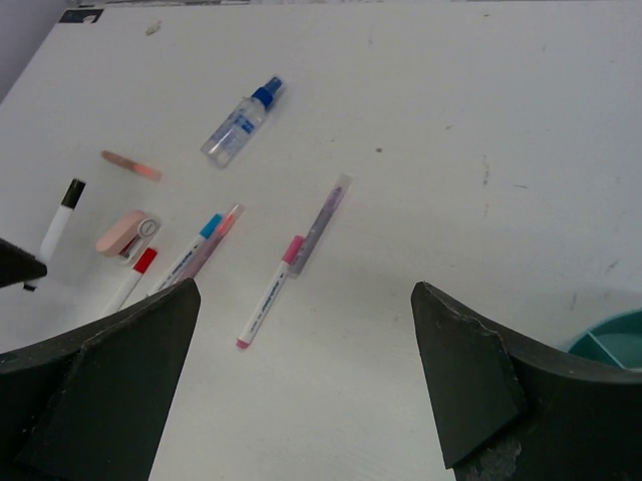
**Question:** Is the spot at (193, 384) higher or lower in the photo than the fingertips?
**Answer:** Lower

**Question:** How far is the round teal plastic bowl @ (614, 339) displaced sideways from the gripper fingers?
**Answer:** Right: 0.197 meters

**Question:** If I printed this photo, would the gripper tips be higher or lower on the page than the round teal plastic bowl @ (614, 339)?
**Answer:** Higher

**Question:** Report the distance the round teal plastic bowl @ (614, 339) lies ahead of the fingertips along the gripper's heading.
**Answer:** 0.033 meters

